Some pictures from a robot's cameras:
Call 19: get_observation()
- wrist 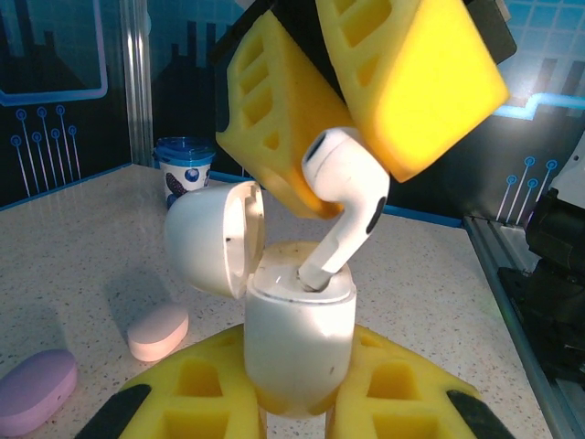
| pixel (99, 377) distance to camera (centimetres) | 28.5 |
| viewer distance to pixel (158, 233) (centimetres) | 51.4 |
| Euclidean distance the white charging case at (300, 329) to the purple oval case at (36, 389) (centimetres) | 27.7 |
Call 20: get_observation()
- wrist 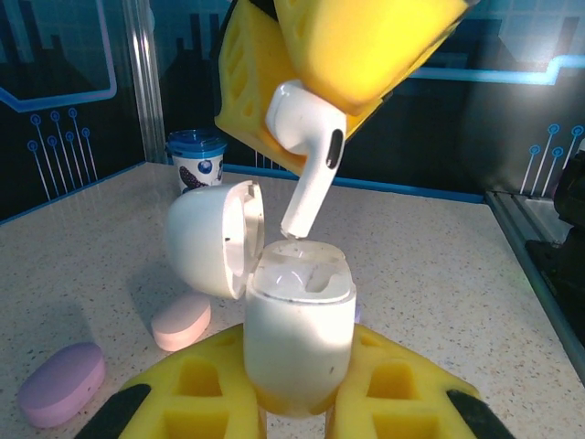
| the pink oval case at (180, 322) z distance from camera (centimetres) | 30.3 |
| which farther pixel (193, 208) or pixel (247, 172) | pixel (247, 172) |
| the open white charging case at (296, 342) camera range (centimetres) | 6.2 |
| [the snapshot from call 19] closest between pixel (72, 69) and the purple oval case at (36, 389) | purple oval case at (36, 389) |
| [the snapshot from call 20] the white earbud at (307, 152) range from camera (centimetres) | 7.1 |
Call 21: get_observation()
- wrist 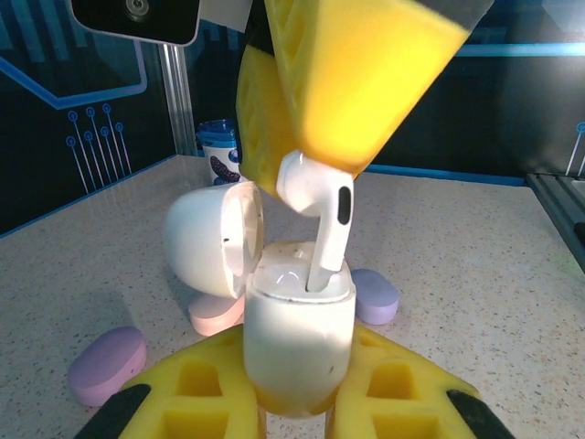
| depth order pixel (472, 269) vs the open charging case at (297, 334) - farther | pixel (472, 269) |
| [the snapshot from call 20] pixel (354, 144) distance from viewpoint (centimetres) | 72.2 |
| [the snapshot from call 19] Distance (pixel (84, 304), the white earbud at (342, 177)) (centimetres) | 38.3 |
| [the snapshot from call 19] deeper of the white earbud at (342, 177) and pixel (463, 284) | pixel (463, 284) |
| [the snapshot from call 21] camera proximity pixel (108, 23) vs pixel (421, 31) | pixel (421, 31) |
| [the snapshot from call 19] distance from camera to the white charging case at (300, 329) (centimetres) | 5.6 |
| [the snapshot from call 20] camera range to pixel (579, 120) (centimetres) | 59.7 |
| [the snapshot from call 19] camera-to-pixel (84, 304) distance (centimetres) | 36.0 |
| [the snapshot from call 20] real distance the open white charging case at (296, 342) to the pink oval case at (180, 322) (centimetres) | 26.8 |
